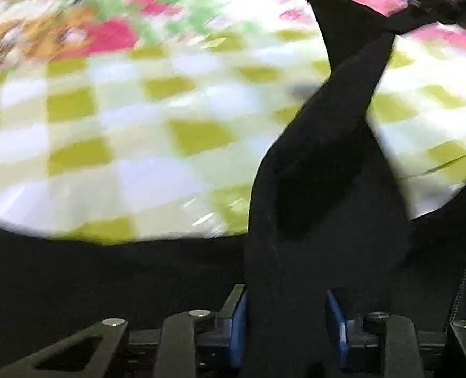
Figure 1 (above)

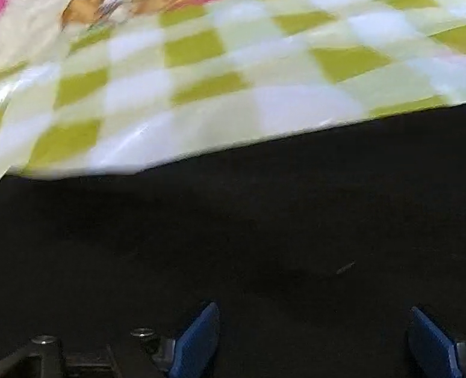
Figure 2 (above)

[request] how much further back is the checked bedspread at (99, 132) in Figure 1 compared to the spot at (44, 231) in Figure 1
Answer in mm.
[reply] 108 mm.
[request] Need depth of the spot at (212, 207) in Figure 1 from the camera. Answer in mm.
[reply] 270 mm.
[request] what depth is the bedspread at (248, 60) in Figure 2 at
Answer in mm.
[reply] 350 mm.
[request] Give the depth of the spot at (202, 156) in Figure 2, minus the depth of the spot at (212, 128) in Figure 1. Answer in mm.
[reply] -138 mm.
